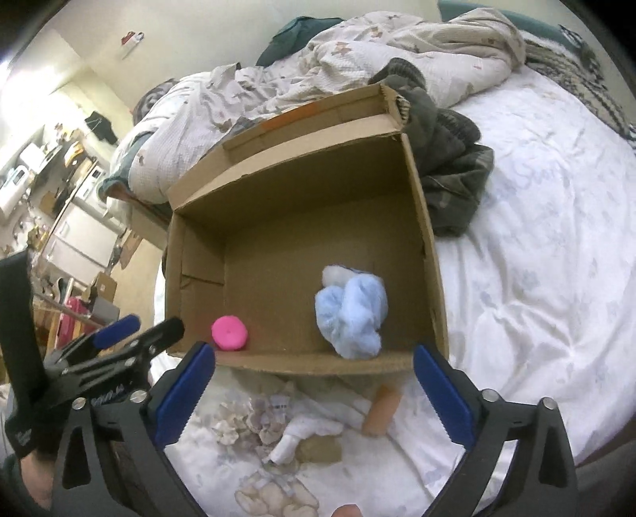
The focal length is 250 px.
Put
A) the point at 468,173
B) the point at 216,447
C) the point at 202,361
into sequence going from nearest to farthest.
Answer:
the point at 202,361
the point at 468,173
the point at 216,447

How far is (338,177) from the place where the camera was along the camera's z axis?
239 mm

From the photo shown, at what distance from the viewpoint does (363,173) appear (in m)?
0.232

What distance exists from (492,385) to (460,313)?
0.084 meters

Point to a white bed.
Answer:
(537,247)

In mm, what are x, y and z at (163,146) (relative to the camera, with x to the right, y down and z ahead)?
(-372, -316, 449)

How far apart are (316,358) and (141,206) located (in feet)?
1.965

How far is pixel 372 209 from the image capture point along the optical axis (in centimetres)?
27.8

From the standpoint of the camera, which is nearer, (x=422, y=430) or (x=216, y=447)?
(x=422, y=430)

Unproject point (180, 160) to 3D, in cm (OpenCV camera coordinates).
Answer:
(-30.7, -26.1, 44.6)

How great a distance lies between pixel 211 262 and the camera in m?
0.329

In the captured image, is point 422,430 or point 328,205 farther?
point 328,205

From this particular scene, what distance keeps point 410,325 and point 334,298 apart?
83 millimetres

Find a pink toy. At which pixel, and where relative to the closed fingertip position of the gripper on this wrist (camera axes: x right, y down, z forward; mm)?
(229, 332), offset (-110, 36, 162)

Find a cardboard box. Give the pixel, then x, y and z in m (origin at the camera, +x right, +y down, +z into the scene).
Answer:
[431, 255], at (0.080, -0.014, 0.156)

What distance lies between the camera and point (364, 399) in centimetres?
22.1

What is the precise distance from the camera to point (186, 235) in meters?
0.290

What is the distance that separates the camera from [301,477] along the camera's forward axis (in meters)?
0.200

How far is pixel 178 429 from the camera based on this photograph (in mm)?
65

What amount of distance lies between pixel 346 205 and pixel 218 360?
0.229 meters
